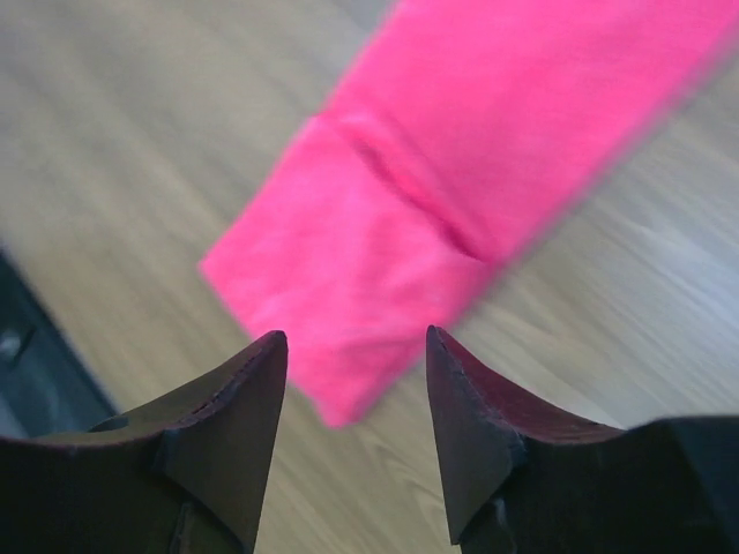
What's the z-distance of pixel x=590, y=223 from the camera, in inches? I'd estimate 9.1 in.
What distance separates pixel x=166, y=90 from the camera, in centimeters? 34.8 cm, roughly.
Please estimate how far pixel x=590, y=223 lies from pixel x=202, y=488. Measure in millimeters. Roughly 219 mm in a straight line.
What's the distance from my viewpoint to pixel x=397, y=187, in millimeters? Depth: 271 mm.
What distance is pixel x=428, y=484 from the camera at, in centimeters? About 28.7 cm.
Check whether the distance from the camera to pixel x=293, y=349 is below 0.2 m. No
